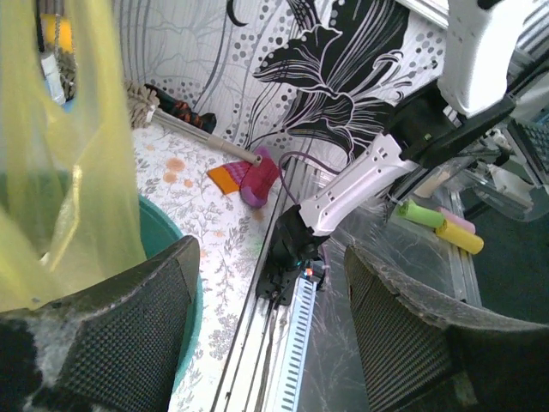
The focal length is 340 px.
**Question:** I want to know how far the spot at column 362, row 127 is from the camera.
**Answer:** 79.5 cm

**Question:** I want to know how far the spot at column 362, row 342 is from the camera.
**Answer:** 11.8 cm

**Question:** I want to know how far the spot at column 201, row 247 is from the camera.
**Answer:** 64.3 cm

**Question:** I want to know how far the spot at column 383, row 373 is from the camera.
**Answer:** 9.4 cm

